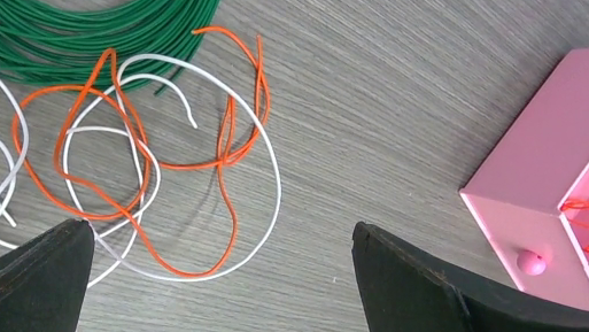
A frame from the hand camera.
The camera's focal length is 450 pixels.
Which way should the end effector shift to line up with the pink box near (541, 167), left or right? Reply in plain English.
To bring the tool in line with the pink box near (541, 167), nudge it right.

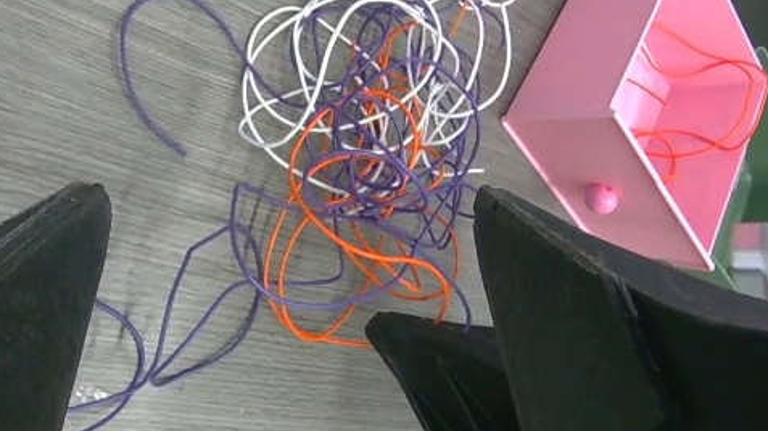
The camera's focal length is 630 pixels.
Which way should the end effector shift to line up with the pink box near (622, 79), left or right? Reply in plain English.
To bring the tool in line with the pink box near (622, 79), nudge it right.

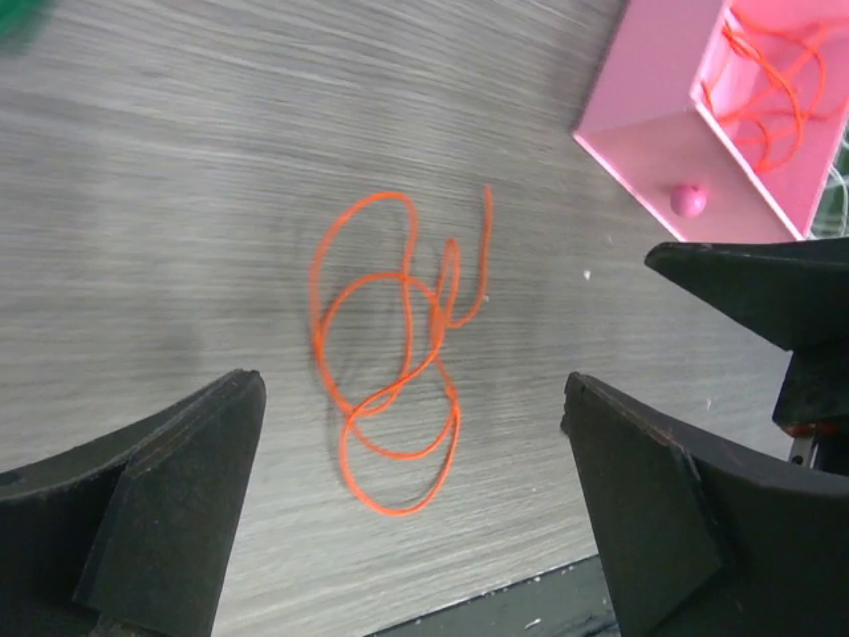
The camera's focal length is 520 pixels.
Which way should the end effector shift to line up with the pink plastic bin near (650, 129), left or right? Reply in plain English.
To bring the tool in line with the pink plastic bin near (650, 129), nudge it right.

